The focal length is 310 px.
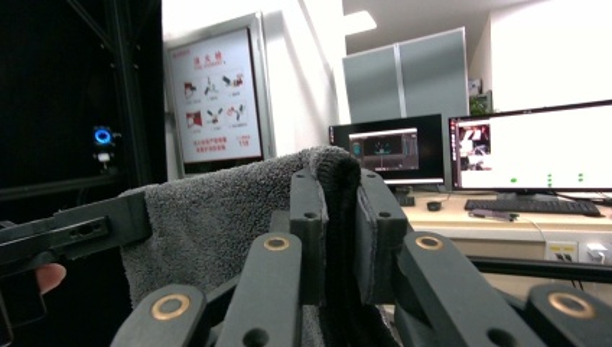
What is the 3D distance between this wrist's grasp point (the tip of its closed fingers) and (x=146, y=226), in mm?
106

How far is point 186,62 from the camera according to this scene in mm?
1640

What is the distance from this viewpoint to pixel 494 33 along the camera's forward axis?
10.675ft

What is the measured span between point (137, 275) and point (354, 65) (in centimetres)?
195.4

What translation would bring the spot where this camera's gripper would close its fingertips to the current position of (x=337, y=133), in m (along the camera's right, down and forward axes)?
(0.176, -0.236, 1.723)

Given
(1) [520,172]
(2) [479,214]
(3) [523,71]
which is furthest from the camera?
(3) [523,71]

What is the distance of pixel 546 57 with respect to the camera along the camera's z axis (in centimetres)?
310.9

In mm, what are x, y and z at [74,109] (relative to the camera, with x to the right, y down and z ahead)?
(-1008, -279, 1358)

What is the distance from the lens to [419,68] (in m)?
1.75

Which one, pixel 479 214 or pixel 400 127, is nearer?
pixel 479 214

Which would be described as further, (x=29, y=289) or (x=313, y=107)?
(x=313, y=107)

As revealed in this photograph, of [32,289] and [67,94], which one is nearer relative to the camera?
[32,289]

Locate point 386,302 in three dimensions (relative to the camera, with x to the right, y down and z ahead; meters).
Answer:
(0.022, 0.035, 0.084)

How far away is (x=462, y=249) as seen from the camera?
3.925 feet

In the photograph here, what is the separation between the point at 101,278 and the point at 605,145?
7.351ft

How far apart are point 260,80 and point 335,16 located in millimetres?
981

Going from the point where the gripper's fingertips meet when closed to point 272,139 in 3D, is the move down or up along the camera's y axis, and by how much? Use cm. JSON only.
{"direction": "up", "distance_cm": 16.6}

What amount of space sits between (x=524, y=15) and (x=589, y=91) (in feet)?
3.20

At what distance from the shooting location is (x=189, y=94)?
1.66m

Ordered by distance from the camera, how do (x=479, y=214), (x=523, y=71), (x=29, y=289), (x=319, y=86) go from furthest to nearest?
(x=523, y=71) → (x=319, y=86) → (x=479, y=214) → (x=29, y=289)

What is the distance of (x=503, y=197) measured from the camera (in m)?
1.43

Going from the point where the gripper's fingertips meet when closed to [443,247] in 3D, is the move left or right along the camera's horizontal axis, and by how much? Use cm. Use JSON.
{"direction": "right", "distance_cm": 2.2}

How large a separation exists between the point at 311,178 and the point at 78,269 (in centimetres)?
169.0

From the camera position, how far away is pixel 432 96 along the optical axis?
5.721 ft

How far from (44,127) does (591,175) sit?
2.22 m

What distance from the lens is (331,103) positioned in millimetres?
1980

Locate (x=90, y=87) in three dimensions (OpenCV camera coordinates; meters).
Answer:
(-0.976, -0.388, 1.412)
